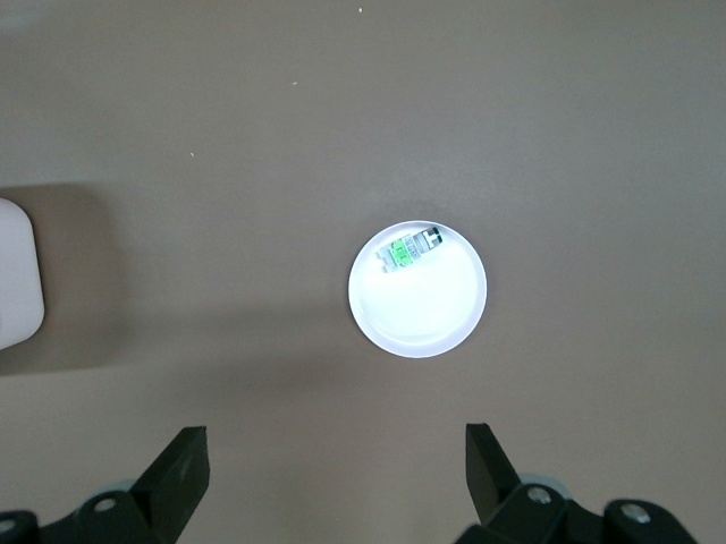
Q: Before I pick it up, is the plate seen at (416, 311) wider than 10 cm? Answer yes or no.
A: yes
